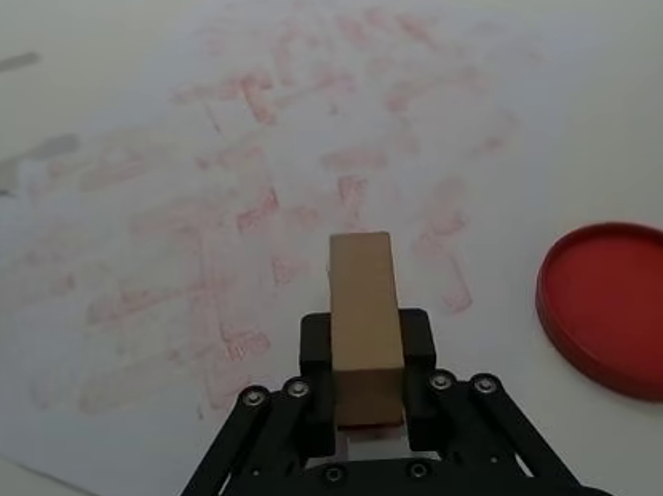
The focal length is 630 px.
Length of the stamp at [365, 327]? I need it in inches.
2.0
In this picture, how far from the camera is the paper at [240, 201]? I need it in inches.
9.5
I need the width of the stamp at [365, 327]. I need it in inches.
0.7
